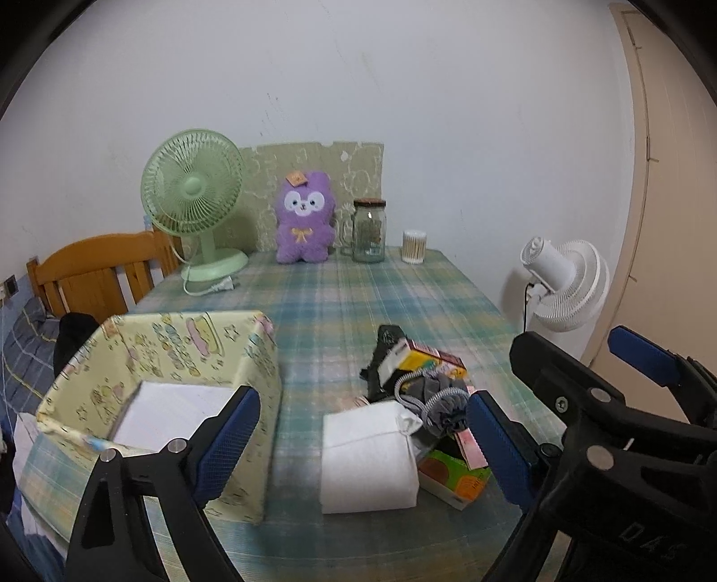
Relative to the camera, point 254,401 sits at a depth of 0.105 metres.
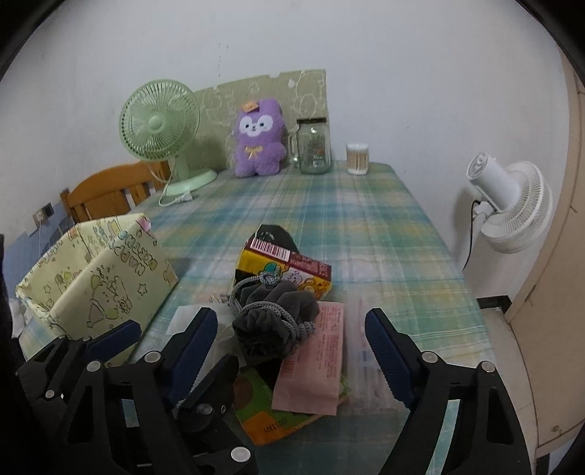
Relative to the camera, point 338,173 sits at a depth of 0.526 metres.
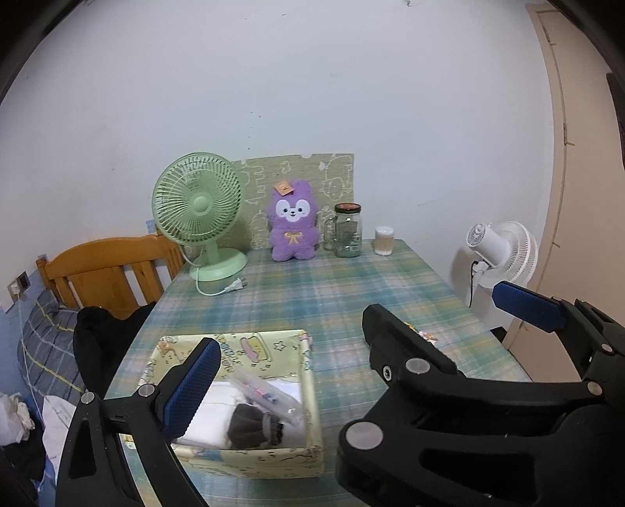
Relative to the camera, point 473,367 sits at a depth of 0.304 metres.
